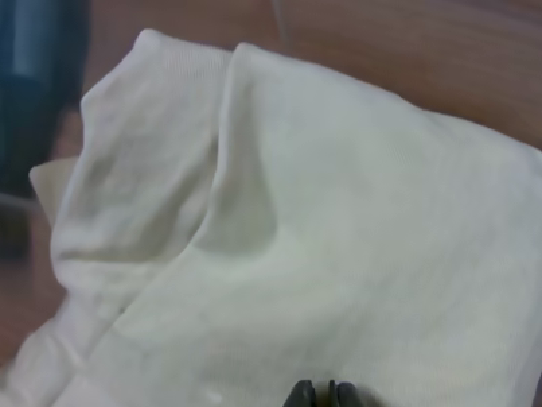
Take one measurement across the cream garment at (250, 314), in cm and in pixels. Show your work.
True span ≈ 13.0 cm
Edges: (52, 257), (532, 396)
Span in pixels = √((532 − 52)² + (396 − 257)²) = 500 px
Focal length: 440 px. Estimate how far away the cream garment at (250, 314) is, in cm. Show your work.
Depth = focal length × true span / span in pixels = 440 × 13.0 / 500 = 11.4 cm
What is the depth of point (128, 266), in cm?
11.8
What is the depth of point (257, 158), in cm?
10.9
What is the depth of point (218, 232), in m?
0.110
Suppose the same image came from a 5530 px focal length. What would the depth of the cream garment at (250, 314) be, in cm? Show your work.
Depth = focal length × true span / span in pixels = 5530 × 13.0 / 500 = 143.8 cm
